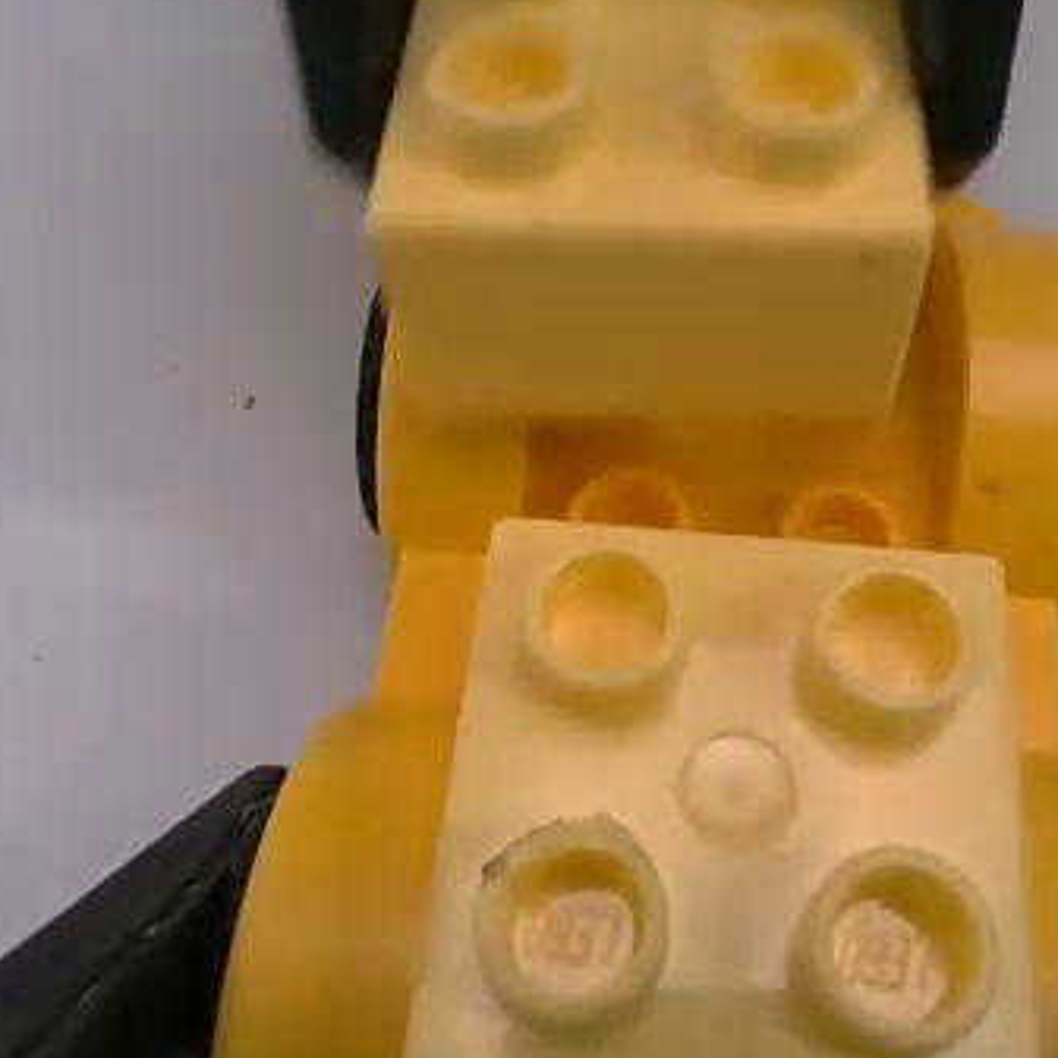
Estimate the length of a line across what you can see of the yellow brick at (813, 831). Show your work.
True size ~ 3.1 cm
Edge pixels: (442, 831), (1024, 831)
Size in pixels = 1024 - 442 = 582 px
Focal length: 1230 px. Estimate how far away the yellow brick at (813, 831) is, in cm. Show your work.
Depth = focal length * true size / size in pixels = 1230 * 3.1 / 582 = 6.6 cm
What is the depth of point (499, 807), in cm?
6.6
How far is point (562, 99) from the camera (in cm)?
7.1
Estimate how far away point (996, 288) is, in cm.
9.6
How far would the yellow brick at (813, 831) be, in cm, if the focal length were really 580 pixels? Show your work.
Depth = focal length * true size / size in pixels = 580 * 3.1 / 582 = 3.1 cm
